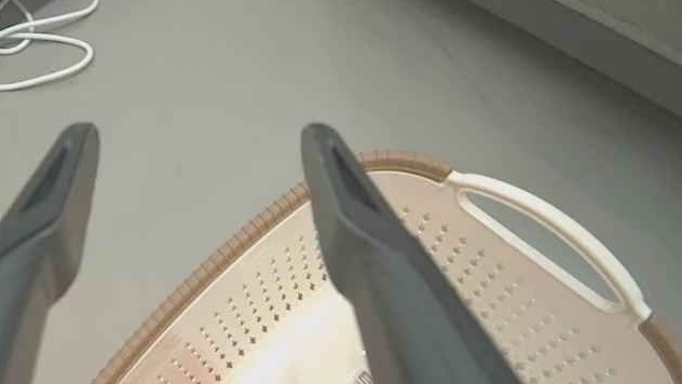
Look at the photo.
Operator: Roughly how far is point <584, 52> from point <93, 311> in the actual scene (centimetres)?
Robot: about 47.8 centimetres
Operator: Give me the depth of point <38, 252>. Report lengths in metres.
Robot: about 0.071 metres
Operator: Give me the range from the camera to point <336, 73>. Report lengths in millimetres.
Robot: about 564 millimetres
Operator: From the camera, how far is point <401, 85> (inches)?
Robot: about 22.0 inches
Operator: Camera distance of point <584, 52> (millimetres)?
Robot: about 492 millimetres
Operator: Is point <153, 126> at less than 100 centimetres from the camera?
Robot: yes
